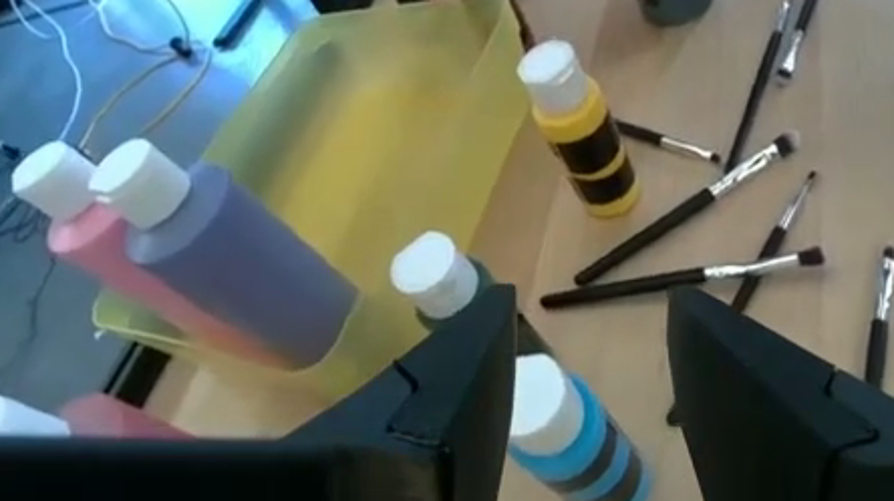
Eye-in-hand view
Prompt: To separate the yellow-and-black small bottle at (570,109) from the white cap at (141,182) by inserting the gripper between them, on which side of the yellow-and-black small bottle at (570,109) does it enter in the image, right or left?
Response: left

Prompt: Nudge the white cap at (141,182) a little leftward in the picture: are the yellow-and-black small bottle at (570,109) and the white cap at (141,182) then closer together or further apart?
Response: further apart

